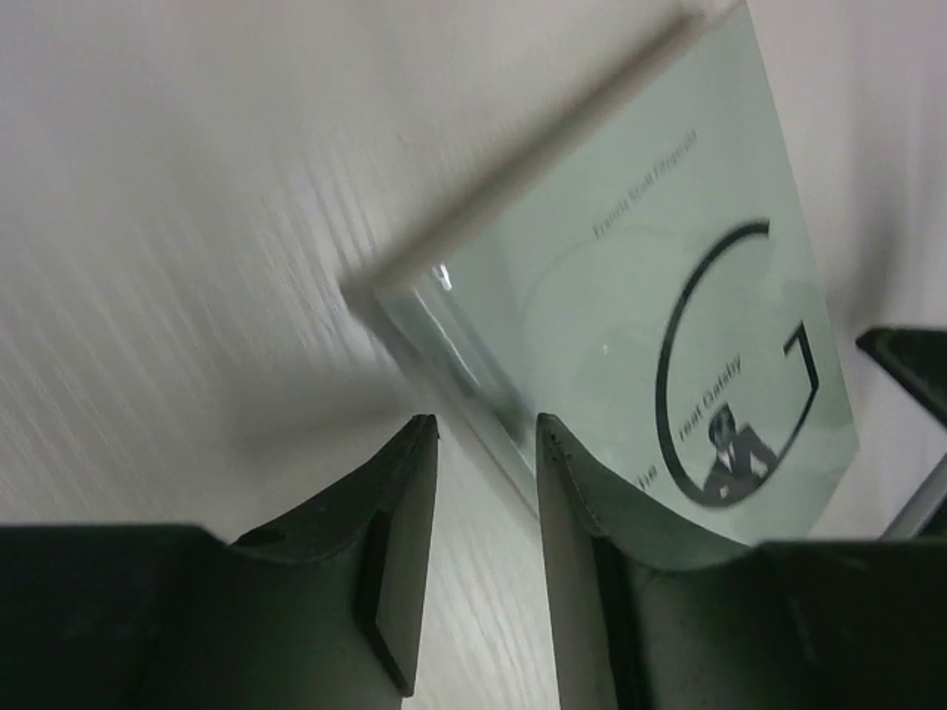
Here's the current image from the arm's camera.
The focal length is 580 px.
### Is the book @ [623, 287] rightward of where the gripper currently is?
1. No
2. Yes
2

### How far forward along the approach axis does the book @ [623, 287] sit relative to the gripper's fingertips?
1. 42 millimeters
2. 22 millimeters
1

